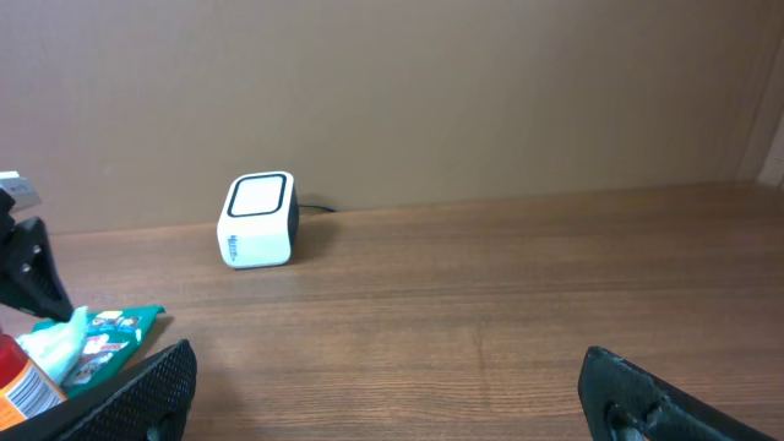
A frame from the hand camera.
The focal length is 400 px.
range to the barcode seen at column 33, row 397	0.210 m
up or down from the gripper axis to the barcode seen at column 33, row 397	down
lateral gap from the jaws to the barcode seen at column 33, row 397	left: 0.189 m
